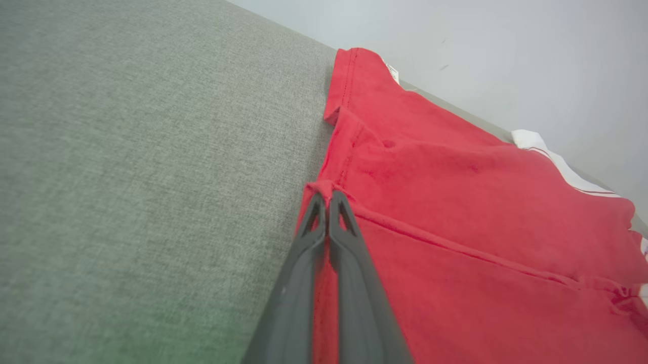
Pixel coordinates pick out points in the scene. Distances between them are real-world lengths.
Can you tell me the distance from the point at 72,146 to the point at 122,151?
2.0 centimetres

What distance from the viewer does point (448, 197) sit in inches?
7.29

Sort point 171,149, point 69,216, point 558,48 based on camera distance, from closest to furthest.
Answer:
point 69,216 → point 171,149 → point 558,48

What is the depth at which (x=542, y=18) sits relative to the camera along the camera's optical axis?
38.9cm

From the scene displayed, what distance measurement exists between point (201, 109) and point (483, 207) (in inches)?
8.60

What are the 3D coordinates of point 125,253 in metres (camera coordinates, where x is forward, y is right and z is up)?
(0.093, -0.077, -0.024)

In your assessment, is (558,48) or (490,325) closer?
(490,325)

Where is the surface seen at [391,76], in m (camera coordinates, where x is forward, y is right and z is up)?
(0.249, 0.069, 0.120)

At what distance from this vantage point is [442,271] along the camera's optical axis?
145mm

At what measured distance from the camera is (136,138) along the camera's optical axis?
119mm

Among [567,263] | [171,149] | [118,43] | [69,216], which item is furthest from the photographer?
[567,263]

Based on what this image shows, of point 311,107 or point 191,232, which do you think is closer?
point 191,232

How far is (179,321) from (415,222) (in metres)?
0.136

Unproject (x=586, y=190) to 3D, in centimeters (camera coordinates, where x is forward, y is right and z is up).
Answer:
(31.2, 35.2, 0.4)

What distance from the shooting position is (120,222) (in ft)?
0.320

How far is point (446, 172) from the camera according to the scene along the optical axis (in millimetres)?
200

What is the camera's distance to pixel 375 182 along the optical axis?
6.43 inches

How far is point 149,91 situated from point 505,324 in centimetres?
24.9

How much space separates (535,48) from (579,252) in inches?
16.03

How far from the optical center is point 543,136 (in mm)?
560

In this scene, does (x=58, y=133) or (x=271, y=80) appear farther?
(x=271, y=80)

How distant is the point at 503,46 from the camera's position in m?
0.427

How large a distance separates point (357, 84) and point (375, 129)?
0.182 ft
